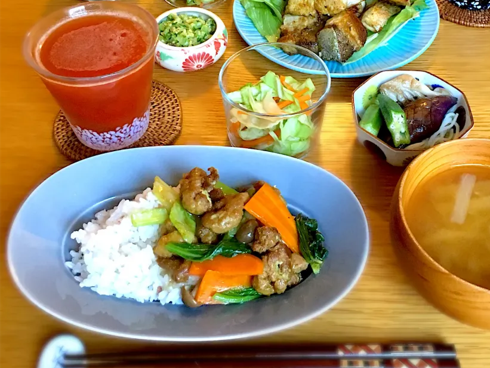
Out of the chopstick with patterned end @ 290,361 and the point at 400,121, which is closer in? The chopstick with patterned end @ 290,361, it seems.
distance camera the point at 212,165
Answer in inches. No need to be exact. Somewhere near 23 inches.
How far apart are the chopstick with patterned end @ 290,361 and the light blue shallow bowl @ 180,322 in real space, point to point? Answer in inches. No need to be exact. Just about 3 inches.
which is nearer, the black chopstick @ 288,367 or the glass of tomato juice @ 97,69 The black chopstick, it seems.
